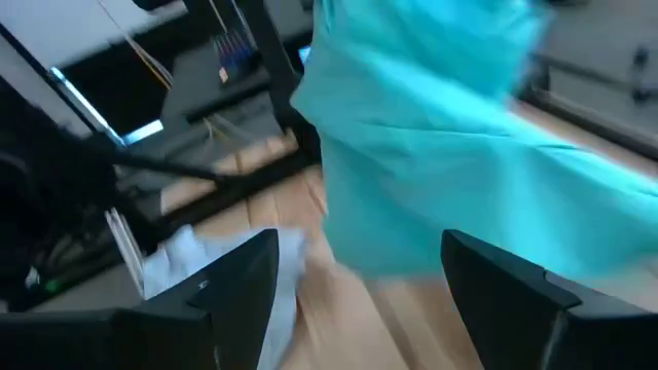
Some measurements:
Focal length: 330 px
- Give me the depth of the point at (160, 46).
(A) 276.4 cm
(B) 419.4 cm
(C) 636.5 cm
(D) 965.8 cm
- (A) 276.4 cm
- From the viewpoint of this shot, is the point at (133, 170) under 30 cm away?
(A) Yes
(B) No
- (B) No
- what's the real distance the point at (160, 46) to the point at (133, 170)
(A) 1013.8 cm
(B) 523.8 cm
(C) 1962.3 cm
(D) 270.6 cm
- (D) 270.6 cm
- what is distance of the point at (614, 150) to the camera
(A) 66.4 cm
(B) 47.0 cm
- (B) 47.0 cm
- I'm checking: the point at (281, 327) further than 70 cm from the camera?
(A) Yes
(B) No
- (B) No
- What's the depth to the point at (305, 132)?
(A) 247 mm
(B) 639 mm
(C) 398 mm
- (B) 639 mm
